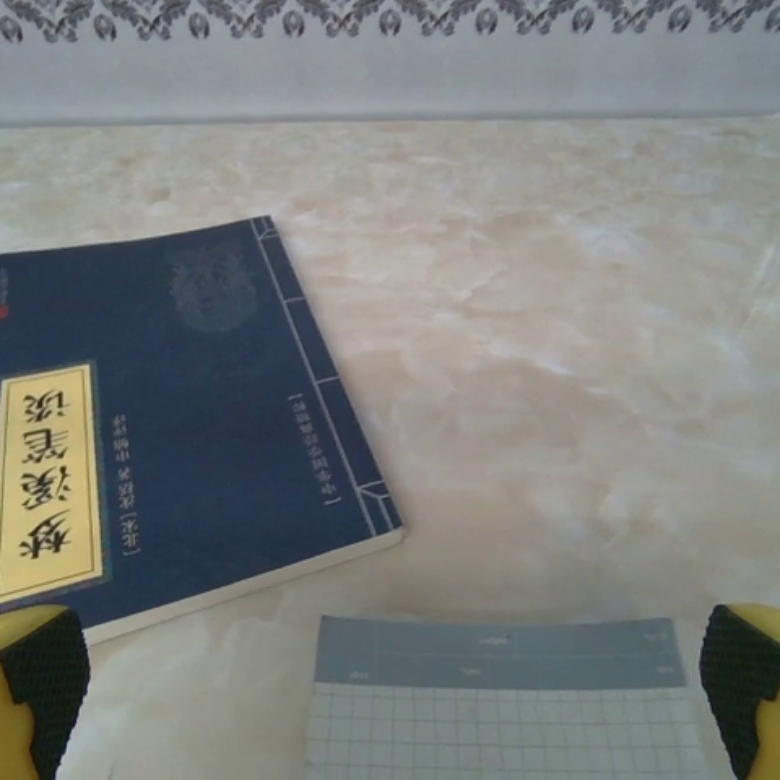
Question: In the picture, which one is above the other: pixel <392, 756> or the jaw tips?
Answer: the jaw tips

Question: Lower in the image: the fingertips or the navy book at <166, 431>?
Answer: the fingertips

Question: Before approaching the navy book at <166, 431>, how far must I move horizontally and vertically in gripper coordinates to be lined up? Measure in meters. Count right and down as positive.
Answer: [-0.078, 0.033]

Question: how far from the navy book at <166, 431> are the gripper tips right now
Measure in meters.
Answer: 0.150

